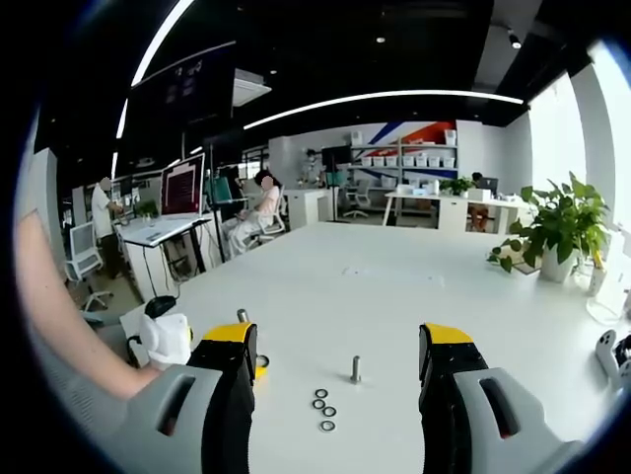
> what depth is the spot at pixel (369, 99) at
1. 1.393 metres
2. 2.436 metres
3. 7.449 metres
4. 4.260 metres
4.
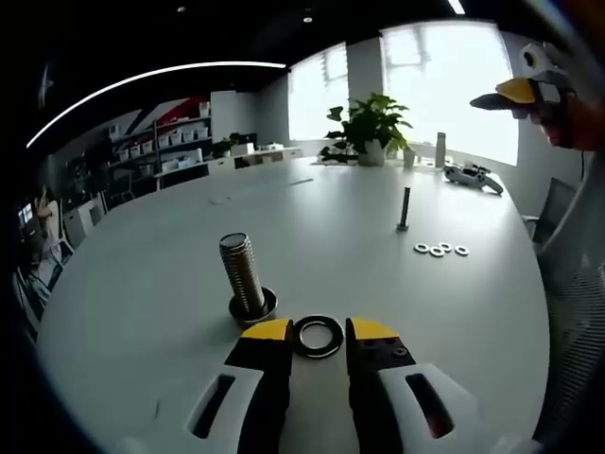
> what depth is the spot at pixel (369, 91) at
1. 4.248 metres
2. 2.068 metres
2.
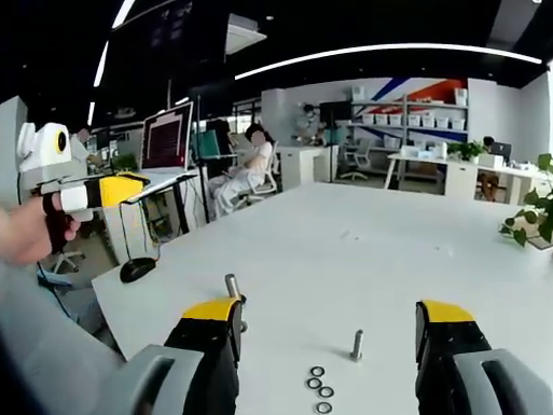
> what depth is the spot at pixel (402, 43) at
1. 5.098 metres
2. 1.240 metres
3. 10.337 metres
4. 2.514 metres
4.
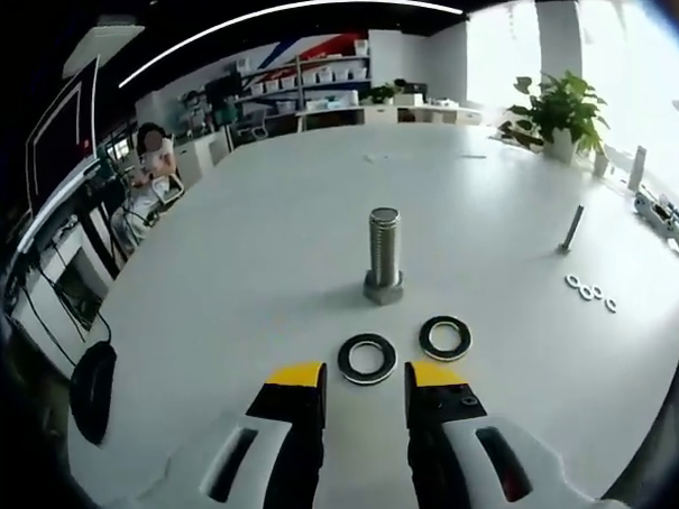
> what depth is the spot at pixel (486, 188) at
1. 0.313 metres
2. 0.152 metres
1.
